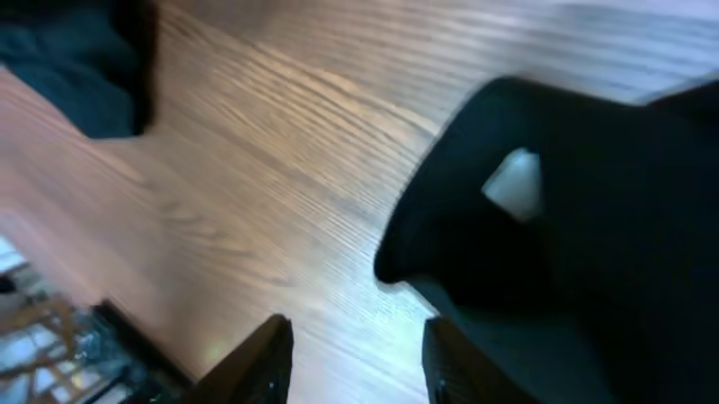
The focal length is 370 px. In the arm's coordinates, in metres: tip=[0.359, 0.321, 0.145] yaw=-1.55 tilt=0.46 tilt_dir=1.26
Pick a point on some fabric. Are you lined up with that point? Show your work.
Fabric: at (75, 43)
Spot straight below the gripper: (458, 199)
Error right in the image ≈ -0.316 m
Error up in the image ≈ 0.102 m
Image right, in the arm's axes = (cos(yaw), sin(yaw)) = (cos(-1.55), sin(-1.55)) = (0.021, -1.000)
Image up, in the arm's axes = (-sin(yaw), cos(yaw)) = (1.000, 0.021)
Move = error right × image right + error up × image up = -0.316 × (0.021, -1.000) + 0.102 × (1.000, 0.021) = (0.095, 0.318) m
Target = tip + move = (0.359, 0.321) + (0.095, 0.318) = (0.454, 0.639) m
Length of the move = √(0.095² + 0.318²) = 0.332 m
Lined up (within 0.02 m)? 0.332 ≥ 0.02, so no
